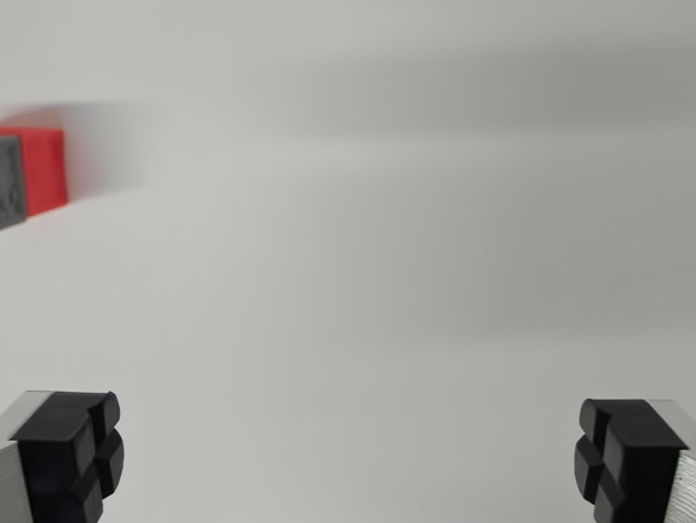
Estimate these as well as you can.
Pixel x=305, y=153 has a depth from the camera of 16 in.
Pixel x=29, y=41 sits 16 in from the camera.
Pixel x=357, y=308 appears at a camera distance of 17 in.
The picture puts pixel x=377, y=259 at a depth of 17 in.
